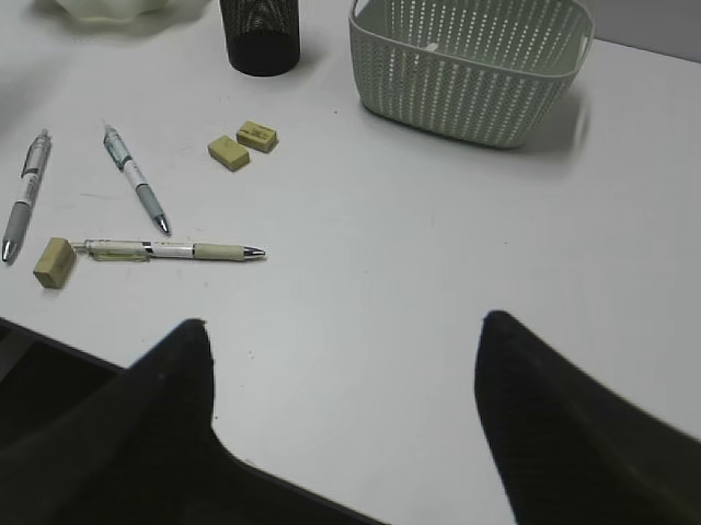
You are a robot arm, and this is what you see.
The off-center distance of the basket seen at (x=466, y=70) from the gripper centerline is eleven centimetres to the right.
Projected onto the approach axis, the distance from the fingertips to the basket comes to thirty-six centimetres.
